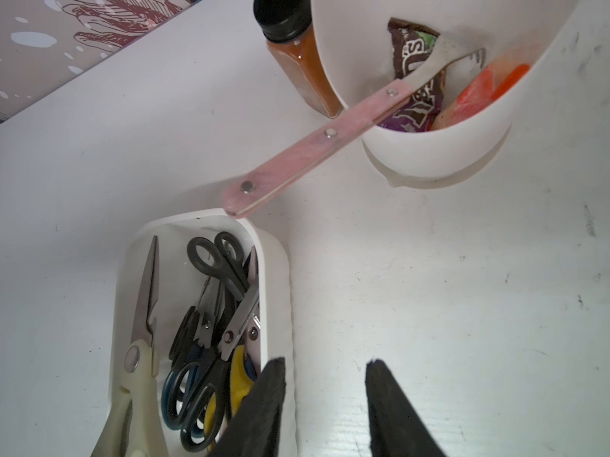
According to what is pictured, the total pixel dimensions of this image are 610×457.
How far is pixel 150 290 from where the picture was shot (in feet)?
0.813

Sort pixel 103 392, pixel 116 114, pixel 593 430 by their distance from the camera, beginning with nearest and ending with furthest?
pixel 593 430
pixel 103 392
pixel 116 114

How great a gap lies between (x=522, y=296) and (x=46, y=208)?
62.4 centimetres

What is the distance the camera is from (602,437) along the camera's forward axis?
0.498 ft

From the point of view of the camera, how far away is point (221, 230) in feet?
0.844

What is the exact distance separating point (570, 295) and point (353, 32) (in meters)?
0.228

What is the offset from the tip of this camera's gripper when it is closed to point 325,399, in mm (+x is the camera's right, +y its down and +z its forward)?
(12, 88, 126)

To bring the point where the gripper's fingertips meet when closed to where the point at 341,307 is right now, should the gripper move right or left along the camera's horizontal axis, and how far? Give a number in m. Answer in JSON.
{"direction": "right", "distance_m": 0.027}

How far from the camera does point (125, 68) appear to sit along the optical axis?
40.6cm

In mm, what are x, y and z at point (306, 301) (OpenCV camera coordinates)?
(3, 63, 239)

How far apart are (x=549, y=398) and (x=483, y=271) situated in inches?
3.36

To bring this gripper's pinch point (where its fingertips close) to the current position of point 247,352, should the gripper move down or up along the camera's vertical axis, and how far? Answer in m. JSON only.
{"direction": "down", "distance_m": 0.053}

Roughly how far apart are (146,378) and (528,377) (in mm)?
267

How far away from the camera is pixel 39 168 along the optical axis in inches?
17.98

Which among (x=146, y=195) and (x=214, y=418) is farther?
(x=146, y=195)

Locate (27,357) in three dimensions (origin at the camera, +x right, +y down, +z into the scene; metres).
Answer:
(-0.399, 0.174, 0.395)

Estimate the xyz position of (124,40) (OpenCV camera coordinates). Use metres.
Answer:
(-0.282, -0.276, 0.419)

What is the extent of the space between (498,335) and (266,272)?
0.572ft

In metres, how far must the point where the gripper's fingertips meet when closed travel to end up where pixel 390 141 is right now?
0.113

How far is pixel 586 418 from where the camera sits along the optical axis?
15.6 centimetres

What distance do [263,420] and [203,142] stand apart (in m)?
0.310

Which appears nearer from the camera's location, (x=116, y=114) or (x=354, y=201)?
(x=354, y=201)

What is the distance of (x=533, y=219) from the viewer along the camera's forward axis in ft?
0.591

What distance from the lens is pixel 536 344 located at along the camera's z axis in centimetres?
17.0

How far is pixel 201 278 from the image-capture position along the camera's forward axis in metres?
0.291

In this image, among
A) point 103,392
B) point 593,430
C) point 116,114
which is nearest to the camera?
point 593,430
